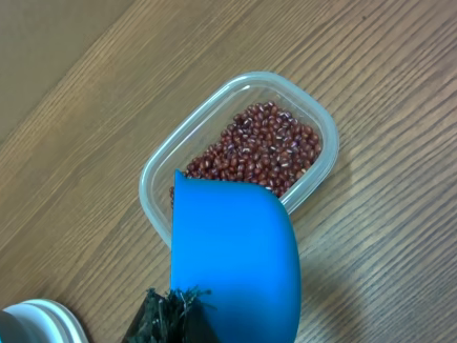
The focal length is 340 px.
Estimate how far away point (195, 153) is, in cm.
32.0
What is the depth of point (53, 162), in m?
0.46
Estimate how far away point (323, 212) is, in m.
0.30
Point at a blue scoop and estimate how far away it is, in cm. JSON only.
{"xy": [233, 237], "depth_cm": 11.4}
